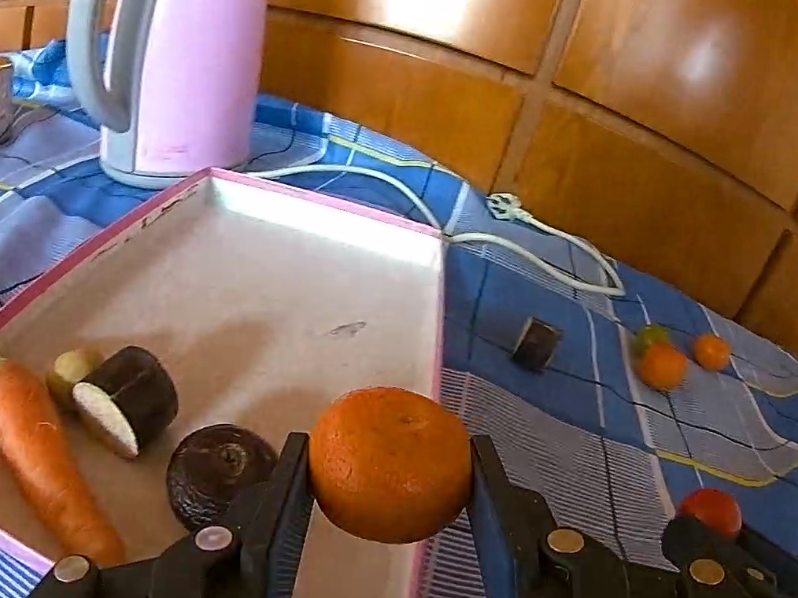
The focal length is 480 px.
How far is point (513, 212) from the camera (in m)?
0.518
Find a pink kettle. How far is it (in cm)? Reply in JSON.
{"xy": [175, 92], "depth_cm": 31.4}
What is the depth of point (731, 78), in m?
0.399
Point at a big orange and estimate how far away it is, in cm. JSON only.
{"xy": [389, 458], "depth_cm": 9.9}
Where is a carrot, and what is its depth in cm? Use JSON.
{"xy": [12, 401], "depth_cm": 13.0}
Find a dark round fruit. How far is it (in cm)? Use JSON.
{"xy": [218, 461], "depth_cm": 14.7}
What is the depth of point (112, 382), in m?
0.147
